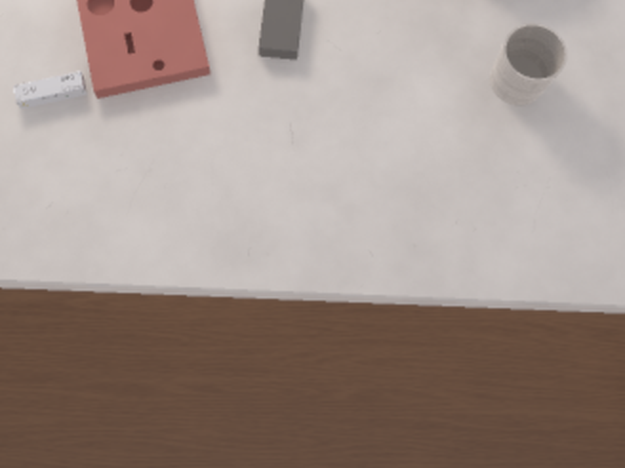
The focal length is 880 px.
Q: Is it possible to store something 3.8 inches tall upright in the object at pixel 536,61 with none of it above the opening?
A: nope
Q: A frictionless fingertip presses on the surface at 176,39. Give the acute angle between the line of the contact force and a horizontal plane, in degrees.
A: 90
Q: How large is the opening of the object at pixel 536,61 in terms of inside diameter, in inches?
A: 1.9
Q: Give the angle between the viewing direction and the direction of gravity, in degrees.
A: 14
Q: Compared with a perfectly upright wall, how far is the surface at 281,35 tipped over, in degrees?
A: 90
